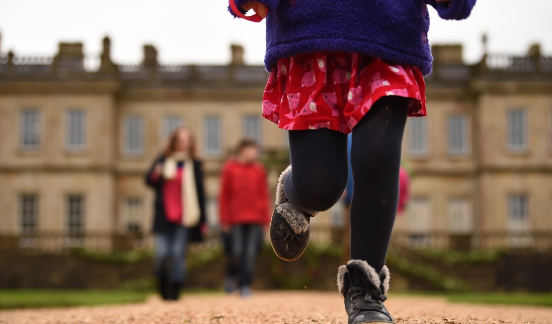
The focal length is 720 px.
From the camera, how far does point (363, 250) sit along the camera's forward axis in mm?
2963

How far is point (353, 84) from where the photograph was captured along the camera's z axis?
2941 millimetres

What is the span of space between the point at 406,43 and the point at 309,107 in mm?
479

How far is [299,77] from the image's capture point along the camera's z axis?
3.08m

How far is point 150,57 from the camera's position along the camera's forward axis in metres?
38.1

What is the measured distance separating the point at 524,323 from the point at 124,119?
1353 inches

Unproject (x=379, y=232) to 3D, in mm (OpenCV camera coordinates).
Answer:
(421, 286, 2941)

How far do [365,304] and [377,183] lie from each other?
0.48 metres

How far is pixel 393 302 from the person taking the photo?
28.1ft

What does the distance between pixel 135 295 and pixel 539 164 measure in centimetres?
2731

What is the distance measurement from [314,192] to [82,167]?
34.3m

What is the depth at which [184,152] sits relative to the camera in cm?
909

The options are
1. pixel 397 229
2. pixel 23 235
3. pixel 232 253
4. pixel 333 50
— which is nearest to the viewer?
pixel 333 50

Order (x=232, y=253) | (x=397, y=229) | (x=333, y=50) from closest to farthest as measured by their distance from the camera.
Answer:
1. (x=333, y=50)
2. (x=232, y=253)
3. (x=397, y=229)

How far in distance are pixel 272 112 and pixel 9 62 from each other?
36.2 metres

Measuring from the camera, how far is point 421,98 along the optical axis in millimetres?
2973

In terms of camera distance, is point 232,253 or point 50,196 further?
point 50,196

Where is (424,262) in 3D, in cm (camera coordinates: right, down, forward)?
(490, 330, 2384)

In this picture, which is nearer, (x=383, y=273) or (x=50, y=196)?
(x=383, y=273)

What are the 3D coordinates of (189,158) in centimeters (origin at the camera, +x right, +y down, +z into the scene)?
(-108, -4, 906)

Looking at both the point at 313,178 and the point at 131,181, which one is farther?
the point at 131,181

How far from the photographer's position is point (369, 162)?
2.87 m

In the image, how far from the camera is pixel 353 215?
2965 mm
